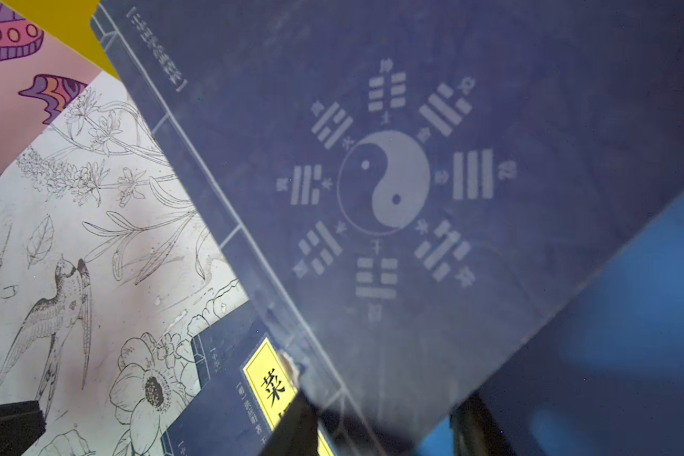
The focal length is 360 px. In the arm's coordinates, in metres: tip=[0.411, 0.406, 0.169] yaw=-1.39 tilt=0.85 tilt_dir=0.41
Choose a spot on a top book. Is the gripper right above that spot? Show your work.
Top book: at (431, 138)
Going straight down, the gripper lands at: (377, 402)
Offset right in the picture ≈ 0.021 m
Offset up in the picture ≈ 0.053 m
Picture right, in the arm's axes = (cos(yaw), sin(yaw)) = (cos(-1.39), sin(-1.39)) = (0.180, -0.984)
Picture up, in the arm's axes = (-sin(yaw), cos(yaw)) = (0.984, 0.180)
Move = offset right × picture right + offset up × picture up = 0.021 × (0.180, -0.984) + 0.053 × (0.984, 0.180) = (0.056, -0.011) m
Goal = tip + move = (0.411, 0.406) + (0.056, -0.011) = (0.467, 0.395) m
Length of the move = √(0.056² + (-0.011)²) = 0.057 m
Lined up (within 0.02 m)? 0.057 ≥ 0.02, so no
